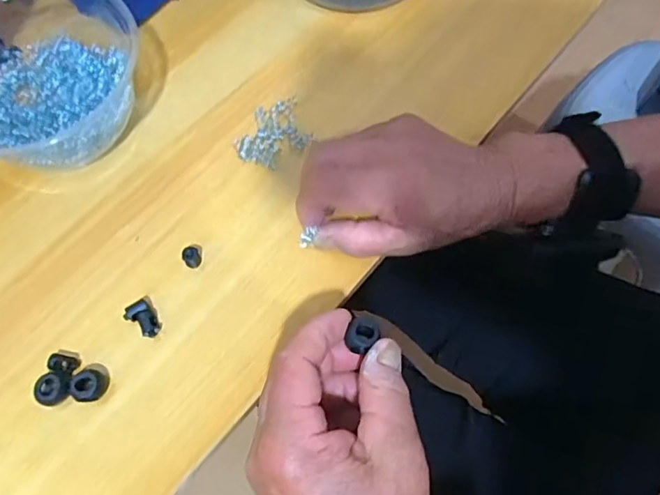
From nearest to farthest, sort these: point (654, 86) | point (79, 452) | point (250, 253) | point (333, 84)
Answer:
point (79, 452) → point (250, 253) → point (333, 84) → point (654, 86)

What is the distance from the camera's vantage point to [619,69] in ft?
2.109

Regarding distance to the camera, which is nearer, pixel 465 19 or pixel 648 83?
pixel 465 19

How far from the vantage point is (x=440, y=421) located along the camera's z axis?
38.6 centimetres

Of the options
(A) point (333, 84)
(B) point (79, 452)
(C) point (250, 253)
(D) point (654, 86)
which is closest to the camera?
(B) point (79, 452)

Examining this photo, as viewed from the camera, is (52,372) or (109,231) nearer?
(52,372)

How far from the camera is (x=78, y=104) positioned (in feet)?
1.148

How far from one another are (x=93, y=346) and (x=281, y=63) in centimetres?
23.4

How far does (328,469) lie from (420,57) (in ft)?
0.997

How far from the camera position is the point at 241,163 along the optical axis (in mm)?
351

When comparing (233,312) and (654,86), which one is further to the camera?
(654,86)

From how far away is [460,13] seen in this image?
0.416m

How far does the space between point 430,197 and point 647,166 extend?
12.4 centimetres

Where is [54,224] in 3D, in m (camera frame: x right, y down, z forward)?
(-0.174, -0.015, 0.337)

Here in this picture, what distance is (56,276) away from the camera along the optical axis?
12.71 inches

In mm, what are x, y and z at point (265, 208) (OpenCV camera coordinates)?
(-41, -25, 342)

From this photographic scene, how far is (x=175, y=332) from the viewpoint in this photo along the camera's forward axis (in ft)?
1.025

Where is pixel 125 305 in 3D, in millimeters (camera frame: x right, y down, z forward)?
(-120, 34, 315)

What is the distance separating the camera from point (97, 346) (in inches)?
12.05

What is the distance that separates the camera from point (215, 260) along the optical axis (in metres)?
0.328

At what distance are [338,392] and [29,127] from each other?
0.849 feet

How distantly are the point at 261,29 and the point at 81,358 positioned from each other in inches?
10.58

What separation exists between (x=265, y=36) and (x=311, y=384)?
0.285 meters
